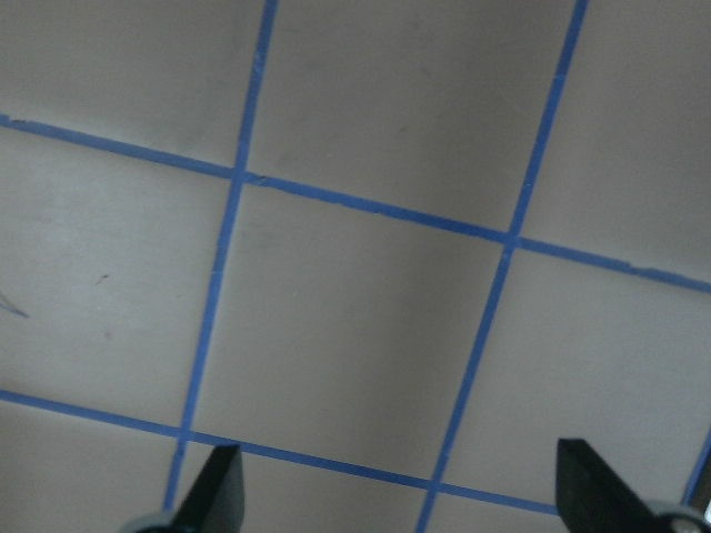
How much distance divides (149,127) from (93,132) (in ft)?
0.148

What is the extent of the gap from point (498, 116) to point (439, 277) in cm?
13.8

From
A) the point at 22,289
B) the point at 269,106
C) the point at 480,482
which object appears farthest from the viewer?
the point at 480,482

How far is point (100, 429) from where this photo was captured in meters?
0.465

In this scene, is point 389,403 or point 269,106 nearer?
point 269,106

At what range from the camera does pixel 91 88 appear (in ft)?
1.331

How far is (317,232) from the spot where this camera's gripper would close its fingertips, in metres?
0.286

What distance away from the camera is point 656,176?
0.422m

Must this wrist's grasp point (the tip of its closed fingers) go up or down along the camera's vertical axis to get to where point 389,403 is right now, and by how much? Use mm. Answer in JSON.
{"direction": "down", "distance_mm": 65}

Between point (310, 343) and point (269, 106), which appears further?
point (310, 343)

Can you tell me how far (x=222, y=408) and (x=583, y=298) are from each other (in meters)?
0.330

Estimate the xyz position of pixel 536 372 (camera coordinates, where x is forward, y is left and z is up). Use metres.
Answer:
(0.456, -0.157, -0.094)

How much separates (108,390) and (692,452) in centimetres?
53.3

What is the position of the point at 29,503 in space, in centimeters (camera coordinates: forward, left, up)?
(48.0, 30.7, -22.2)

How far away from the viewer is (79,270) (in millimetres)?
435

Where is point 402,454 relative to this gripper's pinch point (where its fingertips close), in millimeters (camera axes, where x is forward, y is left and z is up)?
(311, -29, -114)

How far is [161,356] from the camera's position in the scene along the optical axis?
451 millimetres

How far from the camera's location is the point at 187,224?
428 mm

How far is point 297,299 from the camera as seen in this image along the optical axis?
0.441m

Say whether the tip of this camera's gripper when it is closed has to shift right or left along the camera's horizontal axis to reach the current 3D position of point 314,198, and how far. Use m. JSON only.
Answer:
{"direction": "left", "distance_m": 0.047}

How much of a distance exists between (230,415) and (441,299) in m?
0.214

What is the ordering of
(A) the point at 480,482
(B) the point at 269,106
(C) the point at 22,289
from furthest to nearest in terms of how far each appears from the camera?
(A) the point at 480,482 > (C) the point at 22,289 > (B) the point at 269,106

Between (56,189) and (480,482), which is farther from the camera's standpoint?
(480,482)

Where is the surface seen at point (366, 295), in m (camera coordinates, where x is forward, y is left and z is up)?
(0.440, -0.007, -0.025)

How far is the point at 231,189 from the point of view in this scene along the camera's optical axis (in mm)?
422

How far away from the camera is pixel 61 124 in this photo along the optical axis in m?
0.411

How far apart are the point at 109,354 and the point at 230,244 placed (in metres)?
0.147
